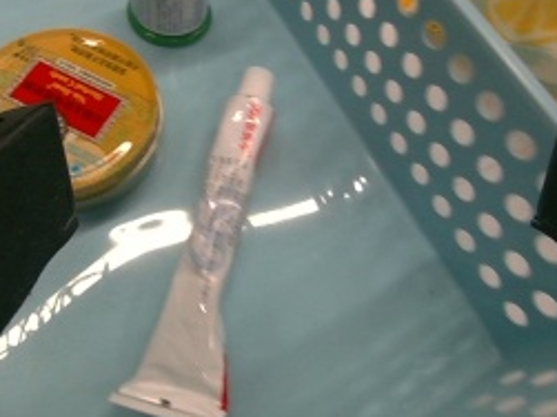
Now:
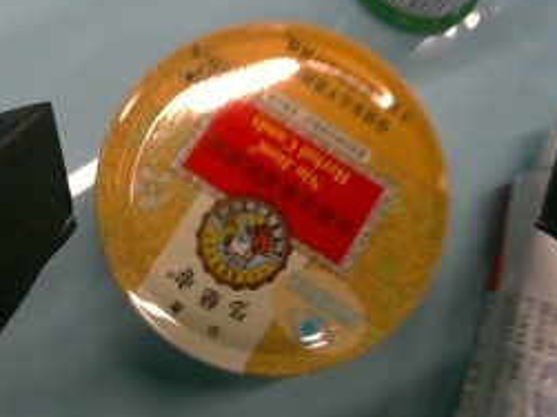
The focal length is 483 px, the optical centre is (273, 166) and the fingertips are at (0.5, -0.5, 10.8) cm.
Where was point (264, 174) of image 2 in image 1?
[55, 97]
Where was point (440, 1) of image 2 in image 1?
[171, 22]
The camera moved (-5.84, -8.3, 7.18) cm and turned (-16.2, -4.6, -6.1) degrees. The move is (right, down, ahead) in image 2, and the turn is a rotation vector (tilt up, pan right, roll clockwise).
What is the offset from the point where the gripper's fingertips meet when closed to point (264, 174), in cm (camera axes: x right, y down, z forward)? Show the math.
In image 1: (55, 97)
Lens distortion: small
Without the rotation = (55, 97) rotated by (16.2, 4.6, 6.1) degrees = (99, -70)
Parallax in y = -70 - 174 = -244 px
Pixels from centre = -70 - 166 = -236 px
Depth = (focal length * move down - pixels from centre * move ahead) / parallax = (483 * (-8.3) - (-236) * 7.18) / (-244) = (-4008.9 - (-1694.48)) / (-244) = -2314.42 / (-244) = 9.5 cm
Right of the camera = (x - centre x) * depth / focal length = (264 - 273) * 9.5 / 483 = -0.2 cm
Down from the camera = (y - centre y) * depth / focal length = (174 - 166) * 9.5 / 483 = 0.2 cm
Offset = (right, down, depth) - fingertips = (-0.2, 0.2, 9.5) - (0.5, -0.5, 10.8) = (-0.7, 0.7, -1.3) cm
Would closing now pinch that exact spot? yes
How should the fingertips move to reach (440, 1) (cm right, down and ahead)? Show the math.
In image 1: (171, 22)
Lens distortion: small
Without the rotation = (171, 22) rotated by (16.2, 4.6, 6.1) degrees = (225, -152)
Parallax in x = 225 - 440 = -215 px
Pixels from centre = 225 - 273 = -48 px
Depth = (focal length * move right - pixels from centre * move ahead) / parallax = (483 * (-5.84) - (-48) * 7.18) / (-215) = (-2820.72 - (-344.64)) / (-215) = -2476.08 / (-215) = 11.5 cm
Right of the camera = (x - centre x) * depth / focal length = (440 - 273) * 11.5 / 483 = 4.0 cm
Down from the camera = (y - centre y) * depth / focal length = (1 - 166) * 11.5 / 483 = -3.9 cm
Offset = (right, down, depth) - fingertips = (4.0, -3.9, 11.5) - (0.5, -0.5, 10.8) = (3.5, -3.4, 0.7) cm
Would closing now pinch that exact spot? no
